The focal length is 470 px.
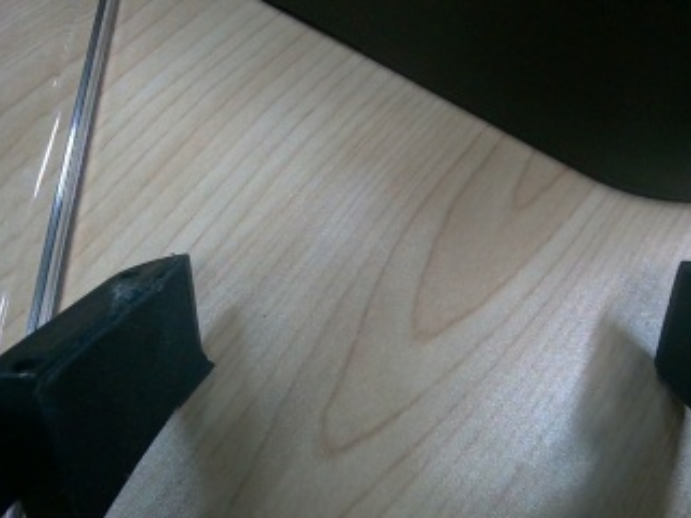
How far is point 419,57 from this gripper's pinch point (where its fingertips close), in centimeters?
5.7

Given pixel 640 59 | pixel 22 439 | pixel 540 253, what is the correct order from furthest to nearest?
pixel 540 253 > pixel 640 59 > pixel 22 439

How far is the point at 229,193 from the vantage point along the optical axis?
11.4cm

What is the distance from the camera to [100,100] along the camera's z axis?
0.422 feet

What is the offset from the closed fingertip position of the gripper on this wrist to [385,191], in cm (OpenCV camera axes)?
(-1.0, -2.3, 0.0)

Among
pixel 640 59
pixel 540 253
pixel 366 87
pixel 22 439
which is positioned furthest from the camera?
pixel 366 87

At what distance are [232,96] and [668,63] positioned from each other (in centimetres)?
10.0

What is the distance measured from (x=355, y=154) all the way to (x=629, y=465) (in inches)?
3.49

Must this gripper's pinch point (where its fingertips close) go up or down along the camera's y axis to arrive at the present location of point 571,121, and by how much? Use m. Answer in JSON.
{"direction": "up", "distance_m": 0.037}

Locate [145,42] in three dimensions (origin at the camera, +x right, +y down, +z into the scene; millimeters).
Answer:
(-57, -62, 137)

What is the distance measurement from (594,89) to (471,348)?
2.28 inches

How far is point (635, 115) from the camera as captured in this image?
0.290ft

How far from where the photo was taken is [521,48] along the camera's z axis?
0.095 m

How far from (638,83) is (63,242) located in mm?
125

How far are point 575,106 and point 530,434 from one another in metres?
0.068

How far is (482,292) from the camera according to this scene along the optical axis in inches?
3.91

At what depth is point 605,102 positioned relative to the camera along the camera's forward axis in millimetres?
90

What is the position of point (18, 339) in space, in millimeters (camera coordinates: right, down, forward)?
(-67, 17, 101)

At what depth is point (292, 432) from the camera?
9.0 cm

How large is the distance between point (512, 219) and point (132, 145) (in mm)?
95

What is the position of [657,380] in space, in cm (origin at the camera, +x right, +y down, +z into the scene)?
(6.3, 2.5, 8.9)

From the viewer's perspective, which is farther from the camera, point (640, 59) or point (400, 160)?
point (400, 160)

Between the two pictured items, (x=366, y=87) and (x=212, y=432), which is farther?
(x=366, y=87)

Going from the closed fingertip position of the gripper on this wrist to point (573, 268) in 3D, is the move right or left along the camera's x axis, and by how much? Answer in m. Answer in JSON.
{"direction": "right", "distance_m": 0.031}

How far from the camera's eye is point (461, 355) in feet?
0.309

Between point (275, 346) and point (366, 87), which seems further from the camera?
point (366, 87)

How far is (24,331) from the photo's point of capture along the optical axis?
10.2 cm
